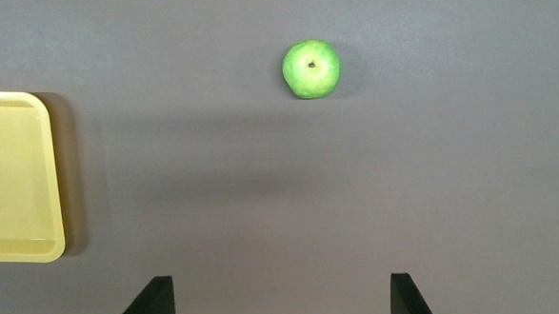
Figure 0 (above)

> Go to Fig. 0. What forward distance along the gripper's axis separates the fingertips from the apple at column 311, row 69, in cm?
30.8 cm
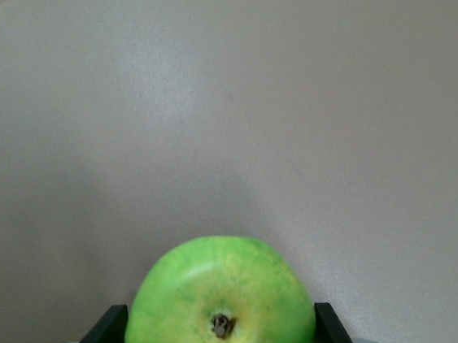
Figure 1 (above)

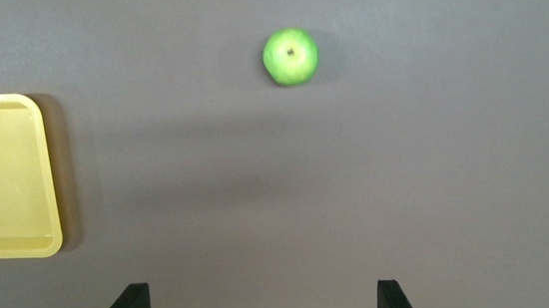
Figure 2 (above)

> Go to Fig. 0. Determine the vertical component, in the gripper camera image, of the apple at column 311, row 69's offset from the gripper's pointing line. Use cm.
up 12.1 cm
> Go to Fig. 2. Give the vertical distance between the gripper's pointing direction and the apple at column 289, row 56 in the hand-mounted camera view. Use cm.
up 13.9 cm
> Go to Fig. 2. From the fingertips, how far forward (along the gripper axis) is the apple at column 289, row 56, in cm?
35.9 cm
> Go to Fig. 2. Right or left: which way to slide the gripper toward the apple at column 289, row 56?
right
